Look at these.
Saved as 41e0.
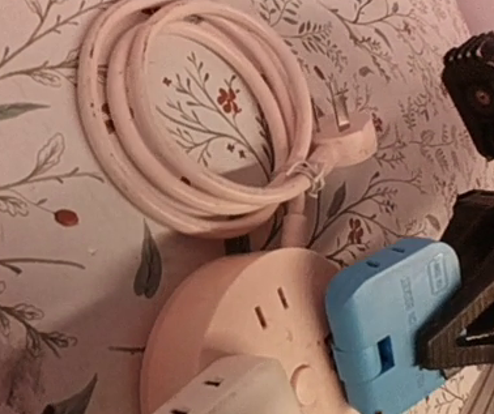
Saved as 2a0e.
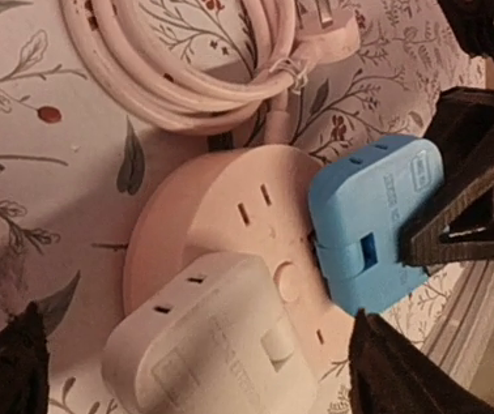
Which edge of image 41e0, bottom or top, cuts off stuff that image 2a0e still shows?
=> bottom
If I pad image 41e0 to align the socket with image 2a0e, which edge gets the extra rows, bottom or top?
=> bottom
